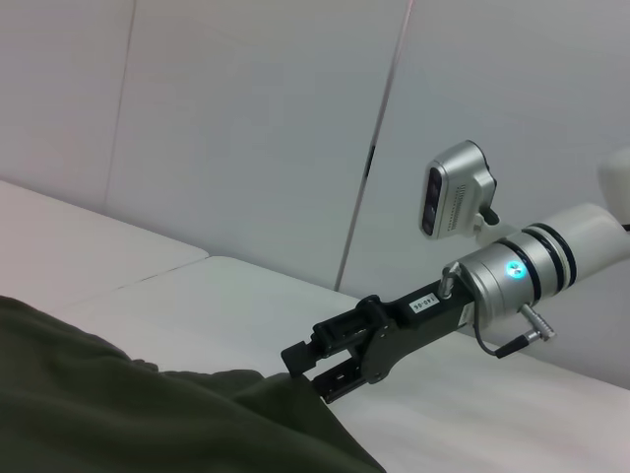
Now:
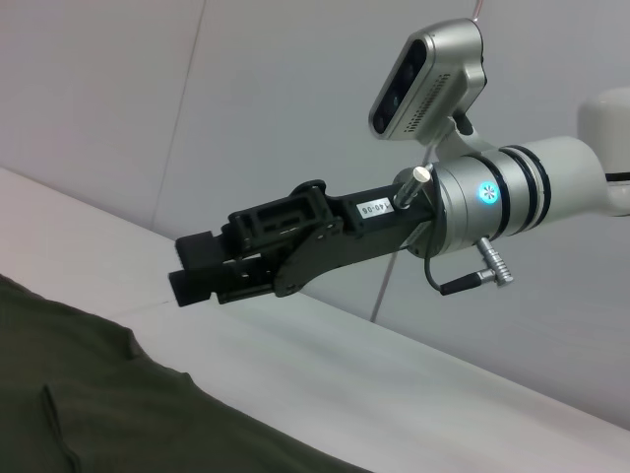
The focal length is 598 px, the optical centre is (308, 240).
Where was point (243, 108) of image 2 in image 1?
[189, 82]
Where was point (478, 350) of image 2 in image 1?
hidden
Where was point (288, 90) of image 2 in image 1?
[234, 60]
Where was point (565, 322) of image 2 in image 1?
hidden
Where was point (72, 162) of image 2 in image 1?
[15, 149]
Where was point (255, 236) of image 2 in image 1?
moved
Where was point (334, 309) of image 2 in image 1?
[297, 282]
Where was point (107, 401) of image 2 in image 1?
[61, 395]
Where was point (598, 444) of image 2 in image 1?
[561, 393]
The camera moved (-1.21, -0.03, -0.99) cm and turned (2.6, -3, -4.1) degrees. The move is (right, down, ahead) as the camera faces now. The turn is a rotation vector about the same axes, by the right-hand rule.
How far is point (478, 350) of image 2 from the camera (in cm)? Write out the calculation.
Match in image 1: hidden, so can't triangulate
Depth by eye: about 77.2 cm
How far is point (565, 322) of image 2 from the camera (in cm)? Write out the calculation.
Match in image 1: hidden, so can't triangulate
Depth by eye: about 73.1 cm
